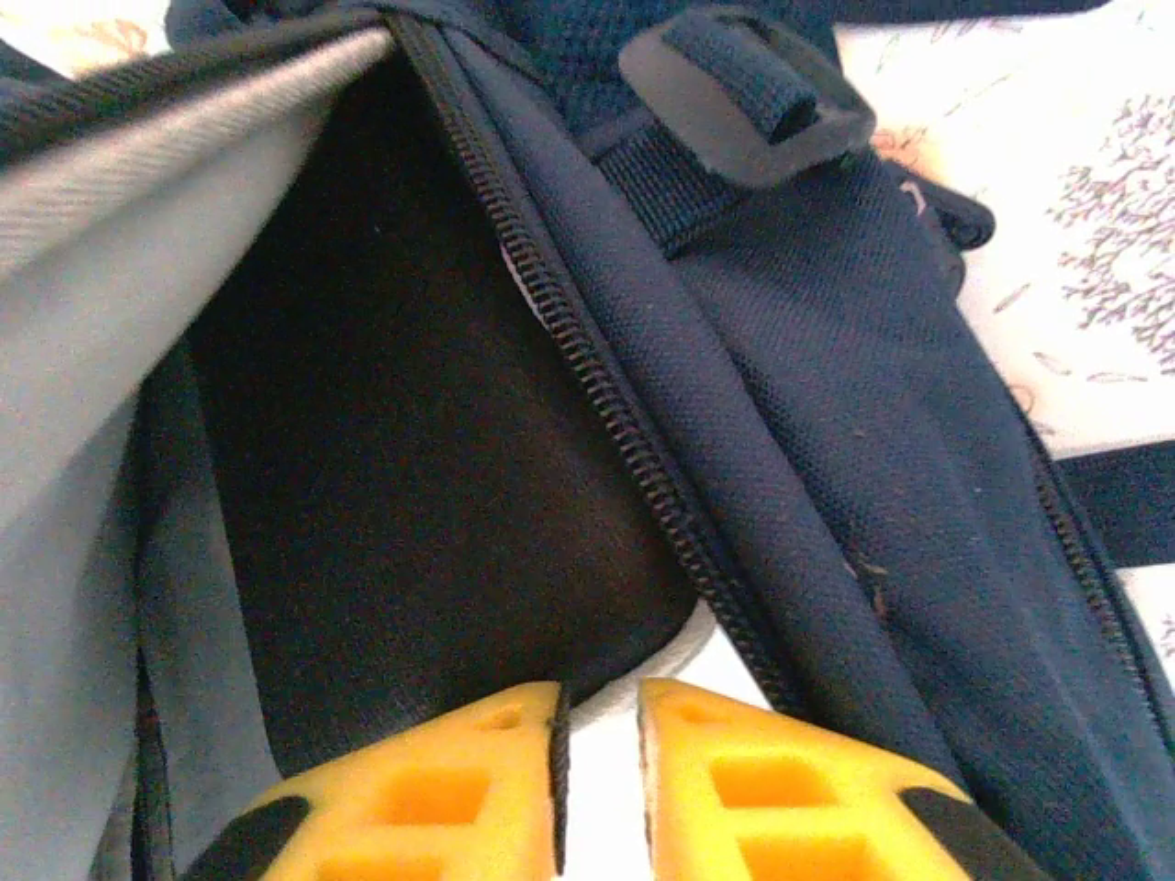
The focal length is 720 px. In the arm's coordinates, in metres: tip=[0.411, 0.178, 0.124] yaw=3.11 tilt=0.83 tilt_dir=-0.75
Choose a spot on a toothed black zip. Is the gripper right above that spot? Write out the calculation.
Toothed black zip: pixel (601, 393)
Going straight down, the gripper lands at: (629, 702)
Error right in the picture ≈ 0.006 m (measured parallel to the ground, though from here the point appears left of the landing spot)
Error up in the picture ≈ 0.041 m
Picture right, in the arm's axes = (cos(yaw), sin(yaw)) = (cos(3.11), sin(3.11)) = (-1.000, 0.032)
Picture up, in the arm's axes = (-sin(yaw), cos(yaw)) = (-0.032, -1.000)
Move = error right × picture right + error up × picture up = 0.006 × (-1.000, 0.032) + 0.041 × (-0.032, -1.000) = (-0.007, -0.041) m
Target = tip + move = (0.411, 0.178) + (-0.007, -0.041) = (0.404, 0.137) m
Distance to move = √((-0.007)² + (-0.041)²) = 0.042 m
Lined up (within 0.02 m)? 0.042 ≥ 0.02, so no
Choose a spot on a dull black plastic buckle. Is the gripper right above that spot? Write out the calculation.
Dull black plastic buckle: pixel (713, 112)
Going straight down, the gripper lands at: (629, 702)
Error right in the picture ≈ 0.009 m
Error up in the picture ≈ 0.085 m
Picture right, in the arm's axes = (cos(yaw), sin(yaw)) = (cos(3.11), sin(3.11)) = (-1.000, 0.032)
Picture up, in the arm's axes = (-sin(yaw), cos(yaw)) = (-0.032, -1.000)
Move = error right × picture right + error up × picture up = 0.009 × (-1.000, 0.032) + 0.085 × (-0.032, -1.000) = (-0.012, -0.085) m
Target = tip + move = (0.411, 0.178) + (-0.012, -0.085) = (0.399, 0.093) m
Distance to move = √((-0.012)² + (-0.085)²) = 0.086 m
Lined up (within 0.02 m)? 0.086 ≥ 0.02, so no
